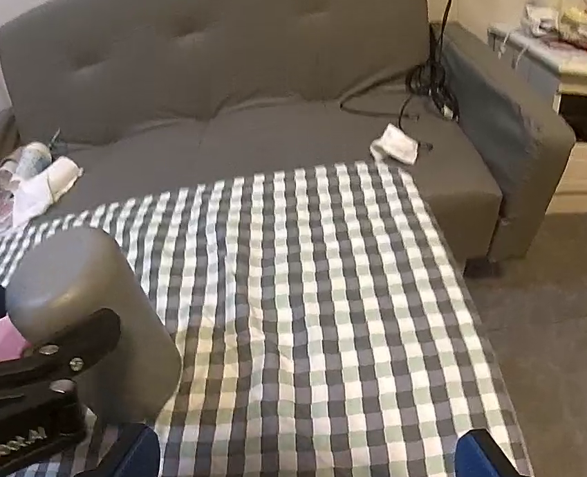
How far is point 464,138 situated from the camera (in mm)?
824

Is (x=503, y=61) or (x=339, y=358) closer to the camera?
(x=339, y=358)

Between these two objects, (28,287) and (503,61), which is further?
(503,61)

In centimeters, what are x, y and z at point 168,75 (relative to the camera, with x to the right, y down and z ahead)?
(-32.0, -43.1, 101.5)

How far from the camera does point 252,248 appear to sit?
321 mm

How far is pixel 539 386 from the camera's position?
27.31 inches

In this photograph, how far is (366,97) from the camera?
1.006 meters

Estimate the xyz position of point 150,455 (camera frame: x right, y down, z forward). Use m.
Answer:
(-0.038, 0.054, 0.095)

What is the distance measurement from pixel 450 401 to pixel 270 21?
0.992 metres

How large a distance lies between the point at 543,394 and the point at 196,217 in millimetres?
720

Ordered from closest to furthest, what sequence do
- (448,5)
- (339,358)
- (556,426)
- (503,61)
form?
(339,358), (556,426), (503,61), (448,5)

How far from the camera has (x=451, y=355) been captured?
22.7 centimetres

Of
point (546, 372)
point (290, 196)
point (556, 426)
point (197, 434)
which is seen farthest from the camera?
point (546, 372)

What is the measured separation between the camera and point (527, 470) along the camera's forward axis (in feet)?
0.553

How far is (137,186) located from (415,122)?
60.8 cm

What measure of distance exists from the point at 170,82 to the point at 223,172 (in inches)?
15.11

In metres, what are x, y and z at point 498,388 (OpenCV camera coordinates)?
(0.116, 0.080, 0.208)

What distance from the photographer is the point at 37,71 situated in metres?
0.985

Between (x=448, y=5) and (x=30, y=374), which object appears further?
(x=448, y=5)

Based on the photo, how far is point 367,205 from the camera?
0.347m

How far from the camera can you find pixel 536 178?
64.8 cm

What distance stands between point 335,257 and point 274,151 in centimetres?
59.3

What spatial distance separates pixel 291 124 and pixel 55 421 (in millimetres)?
899
